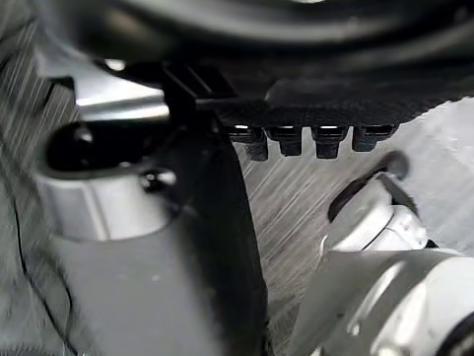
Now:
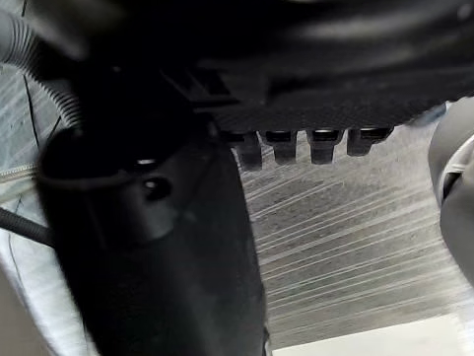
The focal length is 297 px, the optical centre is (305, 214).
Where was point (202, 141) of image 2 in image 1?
on the gripper
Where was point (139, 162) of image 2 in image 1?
on the gripper
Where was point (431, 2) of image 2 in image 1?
on the gripper
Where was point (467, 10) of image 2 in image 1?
on the gripper
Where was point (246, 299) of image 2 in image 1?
on the gripper
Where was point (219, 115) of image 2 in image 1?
on the gripper
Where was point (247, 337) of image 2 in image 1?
on the gripper
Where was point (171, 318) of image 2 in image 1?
on the gripper
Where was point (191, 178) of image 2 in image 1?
on the gripper
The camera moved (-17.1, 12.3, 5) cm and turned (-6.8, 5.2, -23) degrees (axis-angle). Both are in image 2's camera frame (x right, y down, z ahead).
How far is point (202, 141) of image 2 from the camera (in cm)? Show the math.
In image 1: it moves with the camera, so can't triangulate
Estimated depth ≈ 5.4 cm
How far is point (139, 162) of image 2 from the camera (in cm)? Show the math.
In image 1: it moves with the camera, so can't triangulate
Estimated depth ≈ 4.7 cm
